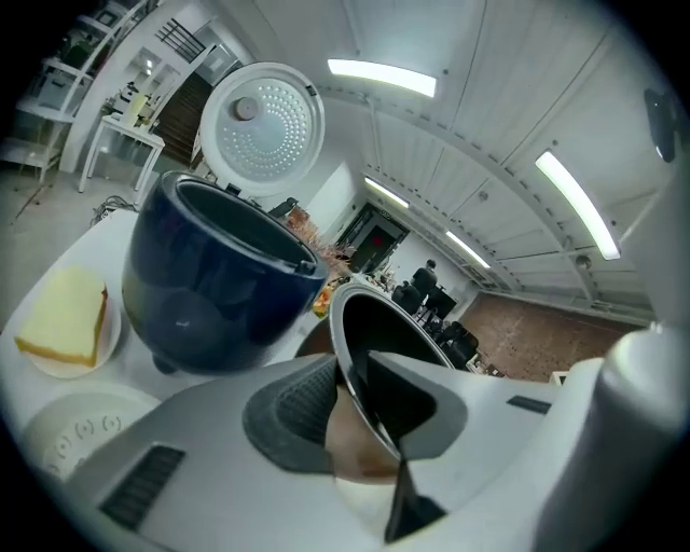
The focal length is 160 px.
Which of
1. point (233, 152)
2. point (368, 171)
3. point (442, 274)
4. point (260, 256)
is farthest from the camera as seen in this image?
point (442, 274)

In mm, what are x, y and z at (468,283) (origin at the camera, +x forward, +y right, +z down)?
(4282, 3608, 270)

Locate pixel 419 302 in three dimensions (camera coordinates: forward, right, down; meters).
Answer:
(2.397, 1.102, 0.442)

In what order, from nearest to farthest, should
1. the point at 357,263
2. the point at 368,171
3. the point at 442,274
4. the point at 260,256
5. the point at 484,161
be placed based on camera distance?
the point at 260,256 → the point at 484,161 → the point at 368,171 → the point at 442,274 → the point at 357,263

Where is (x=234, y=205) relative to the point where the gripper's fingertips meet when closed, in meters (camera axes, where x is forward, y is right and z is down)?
(0.146, -0.224, -0.183)

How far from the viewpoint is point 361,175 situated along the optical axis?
3.83 m

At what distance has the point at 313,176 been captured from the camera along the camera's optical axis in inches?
121.18

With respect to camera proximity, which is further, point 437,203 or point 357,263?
point 357,263

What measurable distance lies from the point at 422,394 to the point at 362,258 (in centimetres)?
541.1

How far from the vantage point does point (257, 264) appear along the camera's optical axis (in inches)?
4.72

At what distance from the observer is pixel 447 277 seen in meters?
4.44

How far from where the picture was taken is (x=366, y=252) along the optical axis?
5.39 metres

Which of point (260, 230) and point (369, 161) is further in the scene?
point (369, 161)

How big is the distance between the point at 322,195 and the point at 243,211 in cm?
337.7

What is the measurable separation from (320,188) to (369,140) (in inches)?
52.79

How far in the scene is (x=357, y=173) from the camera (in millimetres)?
3642

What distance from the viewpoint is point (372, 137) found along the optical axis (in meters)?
2.45

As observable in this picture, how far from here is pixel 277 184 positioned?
331 mm

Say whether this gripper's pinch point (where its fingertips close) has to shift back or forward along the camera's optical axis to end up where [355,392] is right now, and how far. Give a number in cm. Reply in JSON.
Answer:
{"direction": "back", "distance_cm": 2.4}

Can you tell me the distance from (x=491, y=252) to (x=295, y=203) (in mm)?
4201

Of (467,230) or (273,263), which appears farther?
(467,230)

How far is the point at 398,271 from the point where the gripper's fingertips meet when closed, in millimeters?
4940

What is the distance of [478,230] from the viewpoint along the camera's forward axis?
2.71m

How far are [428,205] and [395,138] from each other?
1680mm

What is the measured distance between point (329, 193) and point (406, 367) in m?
3.81

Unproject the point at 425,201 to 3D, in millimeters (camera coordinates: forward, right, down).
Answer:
(3301, 1718, -1654)

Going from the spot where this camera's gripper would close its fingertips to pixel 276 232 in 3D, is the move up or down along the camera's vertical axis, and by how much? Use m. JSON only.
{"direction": "up", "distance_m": 0.140}
